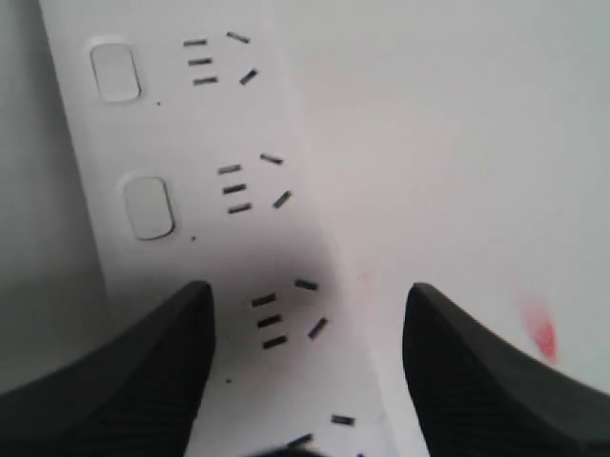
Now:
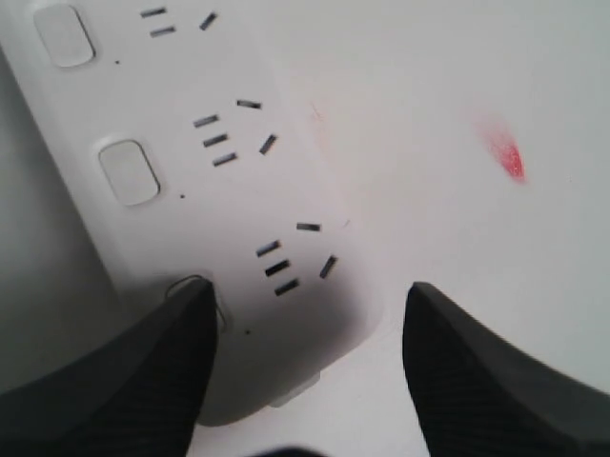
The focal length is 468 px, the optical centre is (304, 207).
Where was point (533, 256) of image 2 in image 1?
hidden
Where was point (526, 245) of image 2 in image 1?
hidden
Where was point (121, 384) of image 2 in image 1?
on the gripper
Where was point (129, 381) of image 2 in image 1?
on the gripper
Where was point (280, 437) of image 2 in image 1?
out of view
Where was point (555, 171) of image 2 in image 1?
[583, 355]
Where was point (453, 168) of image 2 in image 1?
hidden
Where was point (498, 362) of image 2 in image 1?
on the gripper
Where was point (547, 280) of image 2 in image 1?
out of view
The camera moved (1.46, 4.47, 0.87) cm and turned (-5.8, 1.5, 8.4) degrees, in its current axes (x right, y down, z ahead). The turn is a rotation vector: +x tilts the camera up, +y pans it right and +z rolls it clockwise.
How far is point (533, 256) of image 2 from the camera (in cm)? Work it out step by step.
Match in image 1: hidden, so can't triangulate
Depth by eye ≈ 21.4 cm
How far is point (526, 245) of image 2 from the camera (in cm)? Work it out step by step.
Match in image 1: hidden, so can't triangulate
Depth by eye ≈ 21.3 cm
